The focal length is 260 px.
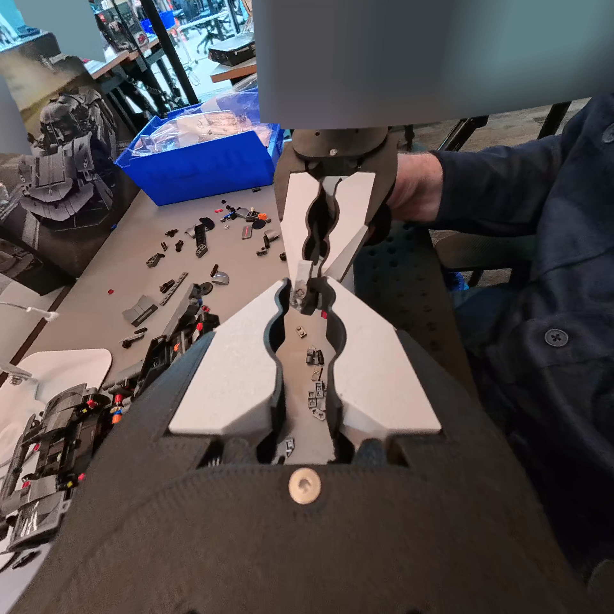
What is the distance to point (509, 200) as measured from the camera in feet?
0.928

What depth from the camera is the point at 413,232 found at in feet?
1.089

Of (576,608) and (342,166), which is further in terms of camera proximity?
(342,166)

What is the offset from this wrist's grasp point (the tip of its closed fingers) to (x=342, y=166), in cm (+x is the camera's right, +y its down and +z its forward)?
(2.7, -9.1, 4.3)

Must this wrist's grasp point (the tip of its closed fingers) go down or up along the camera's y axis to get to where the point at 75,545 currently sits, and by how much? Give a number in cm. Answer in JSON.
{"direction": "down", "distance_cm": 5.7}

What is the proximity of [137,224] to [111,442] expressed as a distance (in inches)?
23.70

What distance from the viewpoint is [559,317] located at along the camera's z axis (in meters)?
0.209

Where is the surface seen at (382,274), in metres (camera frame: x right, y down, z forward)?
(0.091, -0.038, 0.307)

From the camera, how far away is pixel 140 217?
0.553m

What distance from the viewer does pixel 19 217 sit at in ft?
1.298

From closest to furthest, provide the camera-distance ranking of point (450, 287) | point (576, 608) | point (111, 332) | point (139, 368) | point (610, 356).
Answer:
1. point (576, 608)
2. point (610, 356)
3. point (139, 368)
4. point (111, 332)
5. point (450, 287)

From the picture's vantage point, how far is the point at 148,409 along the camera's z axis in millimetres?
67

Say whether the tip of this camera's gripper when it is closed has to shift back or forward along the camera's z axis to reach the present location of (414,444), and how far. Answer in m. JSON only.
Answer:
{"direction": "back", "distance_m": 0.092}

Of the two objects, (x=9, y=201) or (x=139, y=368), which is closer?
(x=139, y=368)

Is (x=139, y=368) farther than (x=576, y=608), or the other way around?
(x=139, y=368)

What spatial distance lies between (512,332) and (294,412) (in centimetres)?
21.7

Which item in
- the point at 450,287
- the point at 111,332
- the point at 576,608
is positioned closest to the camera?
the point at 576,608

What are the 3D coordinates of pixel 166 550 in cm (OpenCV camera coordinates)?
(-2.3, 3.9, 4.1)

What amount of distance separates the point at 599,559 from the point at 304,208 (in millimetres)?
244

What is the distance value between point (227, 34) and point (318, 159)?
6561 millimetres

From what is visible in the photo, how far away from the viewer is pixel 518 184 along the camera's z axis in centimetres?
27.6

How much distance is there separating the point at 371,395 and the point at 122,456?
0.200ft

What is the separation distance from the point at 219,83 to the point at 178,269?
4.677 metres

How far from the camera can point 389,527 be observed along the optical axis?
0.044 m

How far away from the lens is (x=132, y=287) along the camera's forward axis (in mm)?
426

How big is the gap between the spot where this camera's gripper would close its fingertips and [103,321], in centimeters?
39.7

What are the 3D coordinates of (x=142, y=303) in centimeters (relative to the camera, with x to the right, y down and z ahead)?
(-24.5, -0.5, 38.5)
